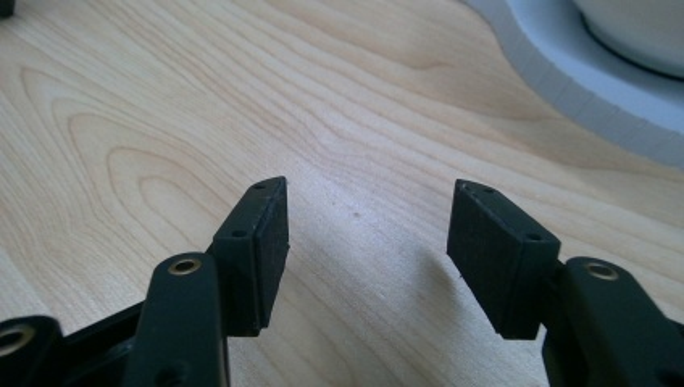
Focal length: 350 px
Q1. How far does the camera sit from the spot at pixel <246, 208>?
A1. Around 8.0 cm

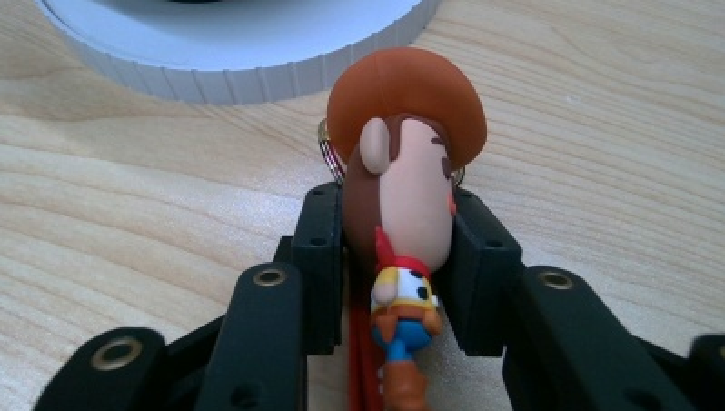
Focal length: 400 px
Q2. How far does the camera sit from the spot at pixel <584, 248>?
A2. Around 11.6 cm

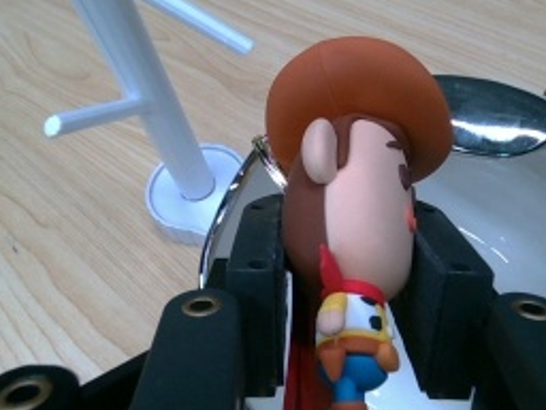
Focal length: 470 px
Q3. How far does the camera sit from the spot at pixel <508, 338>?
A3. Around 6.2 cm

